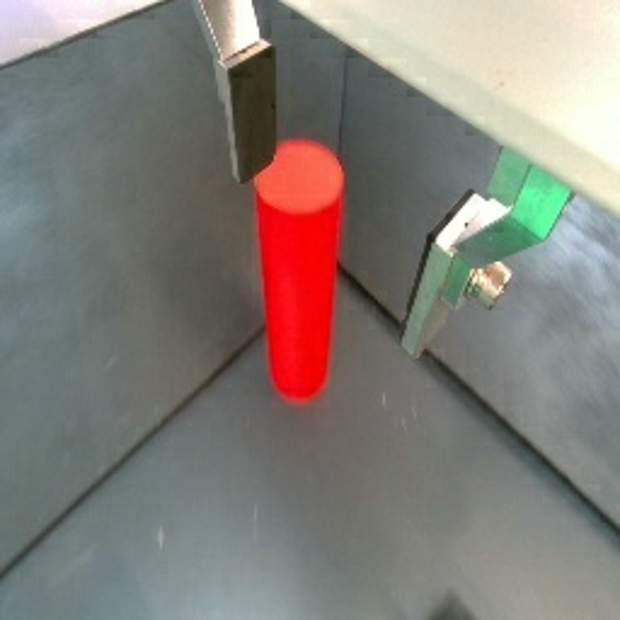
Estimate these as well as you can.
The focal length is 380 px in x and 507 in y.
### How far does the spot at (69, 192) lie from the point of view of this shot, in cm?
25.9 cm

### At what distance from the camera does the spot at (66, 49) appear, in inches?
10.1 in

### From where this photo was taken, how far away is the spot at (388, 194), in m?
0.350 m

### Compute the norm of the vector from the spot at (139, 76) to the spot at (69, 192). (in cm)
8.3 cm

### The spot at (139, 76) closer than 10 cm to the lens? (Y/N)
N

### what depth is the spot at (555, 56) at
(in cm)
6.2 cm

